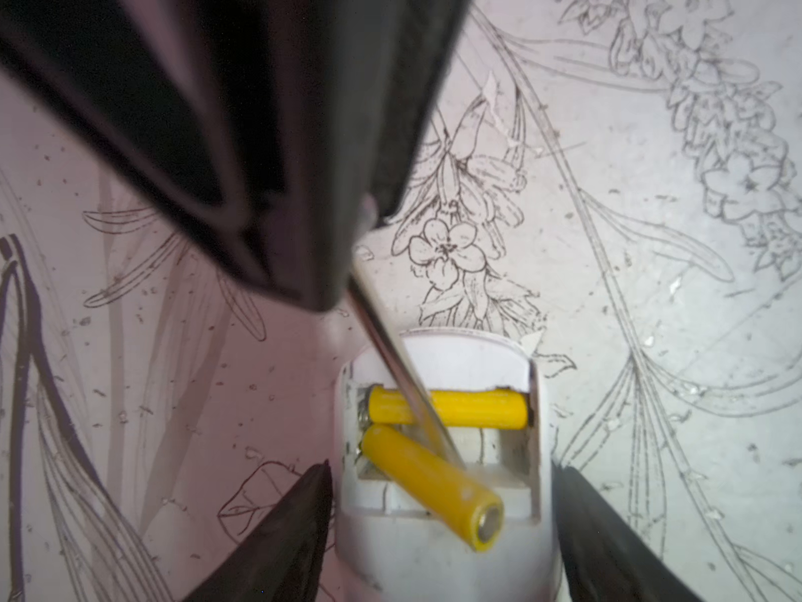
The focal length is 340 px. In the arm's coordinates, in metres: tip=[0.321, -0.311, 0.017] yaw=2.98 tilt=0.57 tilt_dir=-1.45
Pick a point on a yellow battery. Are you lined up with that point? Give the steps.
Yellow battery: pixel (458, 500)
Going straight down, the gripper lands at: (438, 489)
Offset right in the picture ≈ 0.008 m
Offset up in the picture ≈ 0.009 m (measured parallel to the ground, though from here the point appears below the landing spot)
Picture right, in the arm's axes = (cos(yaw), sin(yaw)) = (cos(2.98), sin(2.98)) = (-0.987, 0.161)
Picture up, in the arm's axes = (-sin(yaw), cos(yaw)) = (-0.161, -0.987)
Move = offset right × picture right + offset up × picture up = 0.008 × (-0.987, 0.161) + 0.009 × (-0.161, -0.987) = (-0.009, -0.008) m
Target = tip + move = (0.321, -0.311) + (-0.009, -0.008) = (0.312, -0.319) m
Distance to move = √((-0.009)² + (-0.008)²) = 0.012 m
Lined up (within 0.02 m)? 0.012 < 0.02, so yes
